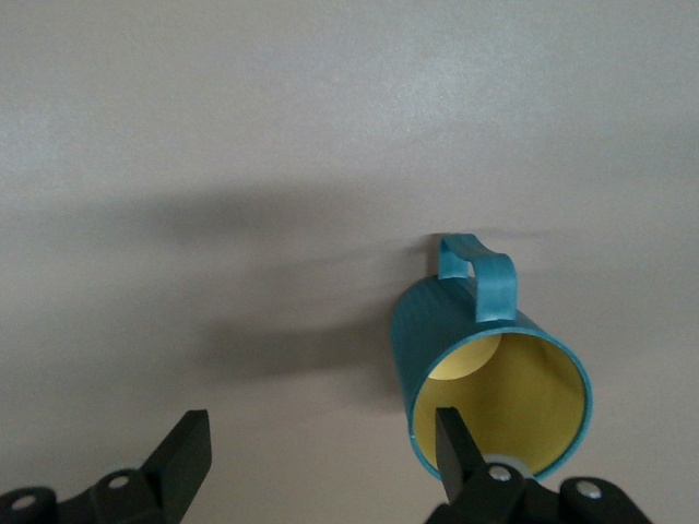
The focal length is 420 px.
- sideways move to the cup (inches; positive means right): 3
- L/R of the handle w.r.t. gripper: right
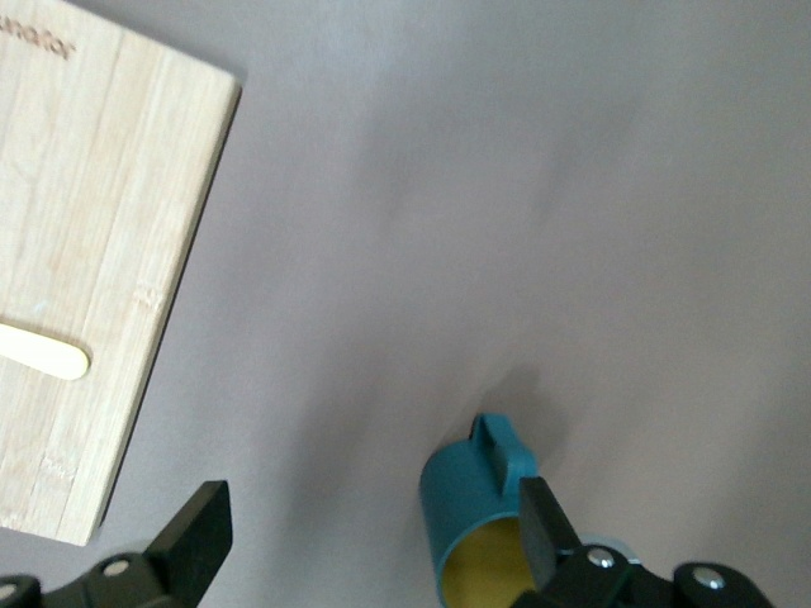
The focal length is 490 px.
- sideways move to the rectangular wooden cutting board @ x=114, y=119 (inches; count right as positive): -6
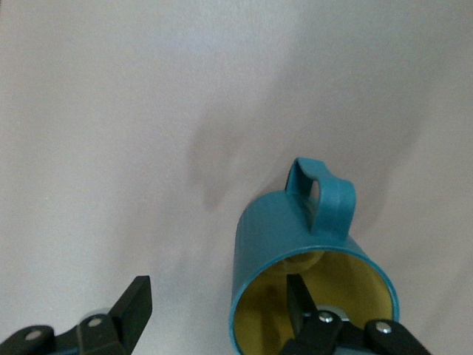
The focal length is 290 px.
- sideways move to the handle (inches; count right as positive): 2
